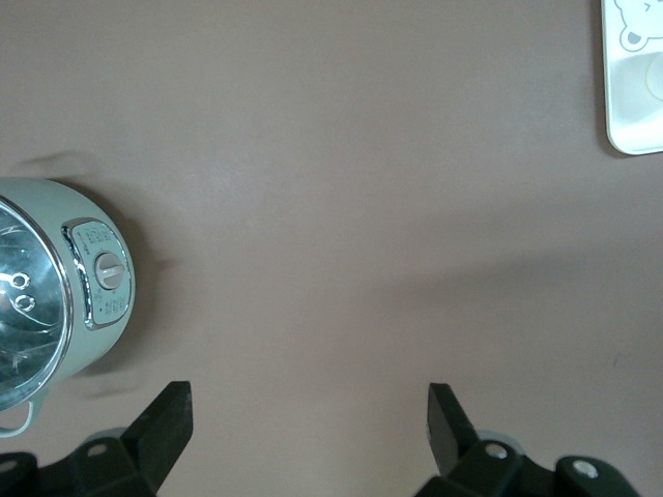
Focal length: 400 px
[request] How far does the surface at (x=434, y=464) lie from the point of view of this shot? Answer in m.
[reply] 0.542
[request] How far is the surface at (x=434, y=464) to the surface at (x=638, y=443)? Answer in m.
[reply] 0.268
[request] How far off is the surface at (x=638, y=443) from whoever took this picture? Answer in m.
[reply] 0.526
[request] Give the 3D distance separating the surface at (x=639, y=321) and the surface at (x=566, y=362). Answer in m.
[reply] 0.104
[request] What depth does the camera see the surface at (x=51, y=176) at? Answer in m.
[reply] 0.508
